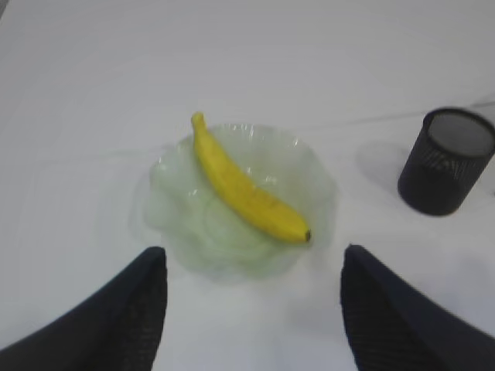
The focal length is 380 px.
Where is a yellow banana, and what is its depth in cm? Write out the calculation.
Position in the image: (244, 189)
Opposite edges: (194, 137), (295, 242)
Size in pixels = sqrt((295 - 194)^2 + (242 - 137)^2) = 146 px
Real size: about 18.0 cm
Depth = focal length * real size / size in pixels = 380 * 18.0 / 146 = 46.8 cm
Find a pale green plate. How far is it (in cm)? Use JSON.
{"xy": [174, 209], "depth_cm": 45.4}
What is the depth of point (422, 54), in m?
0.72
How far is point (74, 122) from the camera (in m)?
0.59
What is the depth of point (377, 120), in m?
0.60
